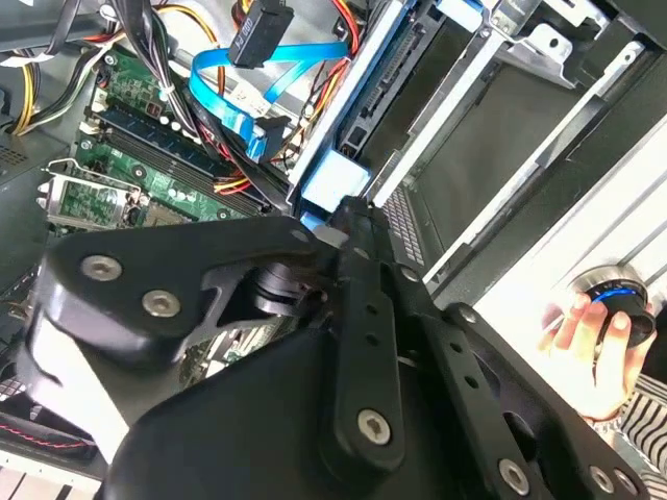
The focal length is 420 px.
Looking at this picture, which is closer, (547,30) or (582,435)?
(582,435)

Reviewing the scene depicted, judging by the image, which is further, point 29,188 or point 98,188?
point 98,188

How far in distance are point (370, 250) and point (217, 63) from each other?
0.383 feet

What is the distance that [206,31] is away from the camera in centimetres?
27.6

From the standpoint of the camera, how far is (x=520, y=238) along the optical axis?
0.582ft

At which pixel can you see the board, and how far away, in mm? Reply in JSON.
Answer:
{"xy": [156, 179], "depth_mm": 337}

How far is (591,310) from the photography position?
1.218ft

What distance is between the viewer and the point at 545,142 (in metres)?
0.16

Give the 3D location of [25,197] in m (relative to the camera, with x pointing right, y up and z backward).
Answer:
(-0.226, 0.038, -0.302)

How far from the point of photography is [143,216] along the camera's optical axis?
35.3cm

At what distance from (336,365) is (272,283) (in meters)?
0.04

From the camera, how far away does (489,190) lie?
9.04 inches

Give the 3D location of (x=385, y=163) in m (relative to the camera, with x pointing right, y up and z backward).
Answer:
(0.024, 0.038, -0.184)

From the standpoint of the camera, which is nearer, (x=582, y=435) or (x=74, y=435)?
(x=582, y=435)

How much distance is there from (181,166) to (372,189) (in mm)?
193

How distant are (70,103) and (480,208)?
0.30 meters

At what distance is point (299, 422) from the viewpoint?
0.215ft

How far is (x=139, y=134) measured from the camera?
28.7 cm
